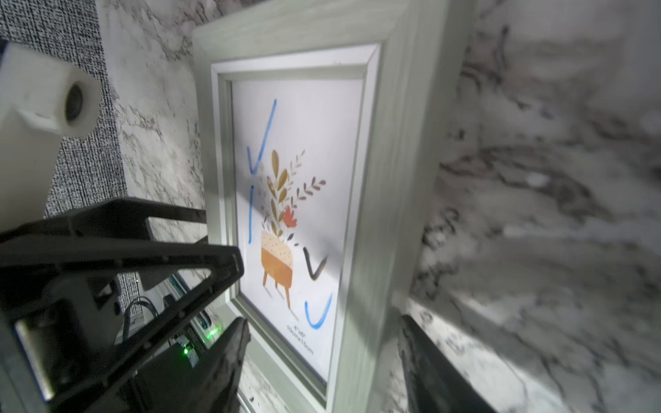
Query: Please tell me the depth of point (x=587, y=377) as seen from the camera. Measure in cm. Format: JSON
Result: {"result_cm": 7.3}
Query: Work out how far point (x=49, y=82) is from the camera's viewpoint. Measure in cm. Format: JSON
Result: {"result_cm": 9.0}
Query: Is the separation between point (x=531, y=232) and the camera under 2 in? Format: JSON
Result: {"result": false}
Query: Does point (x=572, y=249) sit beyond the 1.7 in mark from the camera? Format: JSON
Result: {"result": true}
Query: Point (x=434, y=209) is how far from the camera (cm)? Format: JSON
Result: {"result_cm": 9.0}
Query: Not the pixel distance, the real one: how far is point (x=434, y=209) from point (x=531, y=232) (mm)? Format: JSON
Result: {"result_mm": 29}
